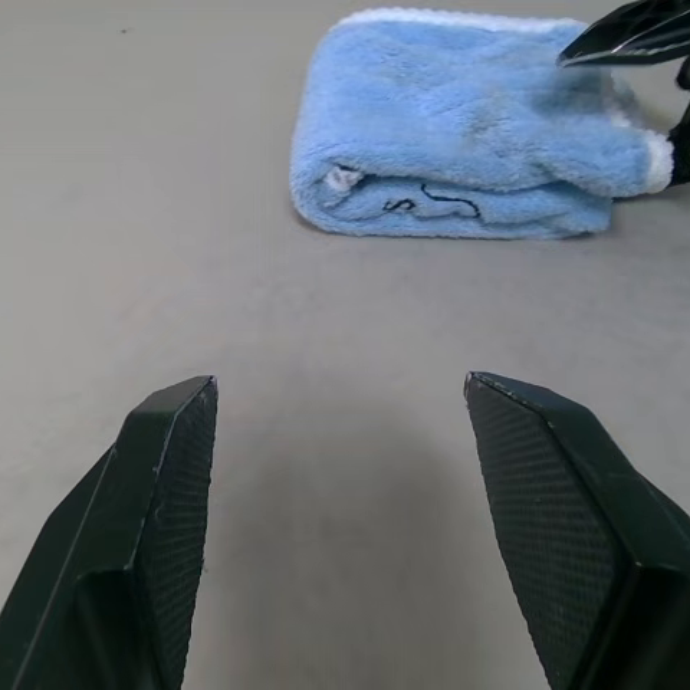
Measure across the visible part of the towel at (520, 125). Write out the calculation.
Real span: about 13.3 cm
Opposite edges: (298, 120), (644, 128)
Span in the image = sqrt((644 - 298)^2 + (128 - 120)^2) = 346 px
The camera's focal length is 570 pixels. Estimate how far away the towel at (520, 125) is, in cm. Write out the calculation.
Depth = focal length * real span / span in the image = 570 * 13.3 / 346 = 21.9 cm
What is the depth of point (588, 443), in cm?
7.0
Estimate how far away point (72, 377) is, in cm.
17.8
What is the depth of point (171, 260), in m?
0.215
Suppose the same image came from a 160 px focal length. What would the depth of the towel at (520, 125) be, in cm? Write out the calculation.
Depth = focal length * real span / span in the image = 160 * 13.3 / 346 = 6.2 cm
